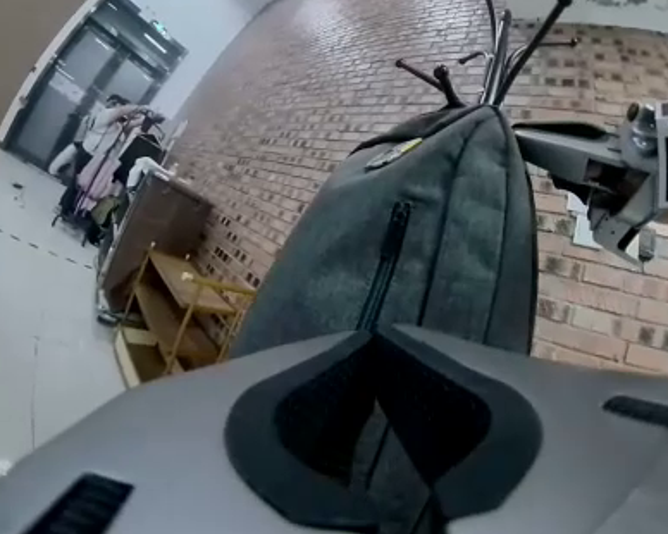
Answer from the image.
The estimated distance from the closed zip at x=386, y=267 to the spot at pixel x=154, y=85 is fifteen feet.
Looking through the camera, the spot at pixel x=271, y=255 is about four feet away.
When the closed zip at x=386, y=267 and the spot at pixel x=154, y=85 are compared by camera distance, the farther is the spot at pixel x=154, y=85.
